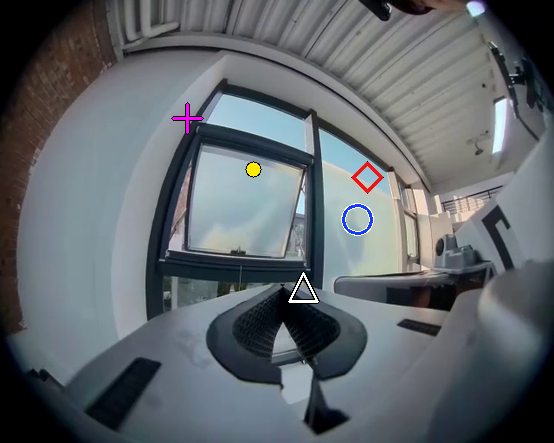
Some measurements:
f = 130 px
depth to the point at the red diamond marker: 139.1 cm
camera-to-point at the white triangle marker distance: 10.0 cm
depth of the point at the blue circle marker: 115.6 cm
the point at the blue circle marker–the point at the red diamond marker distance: 65.4 cm
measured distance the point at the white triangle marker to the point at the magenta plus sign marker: 98.0 cm
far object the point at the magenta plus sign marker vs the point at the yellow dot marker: the point at the yellow dot marker
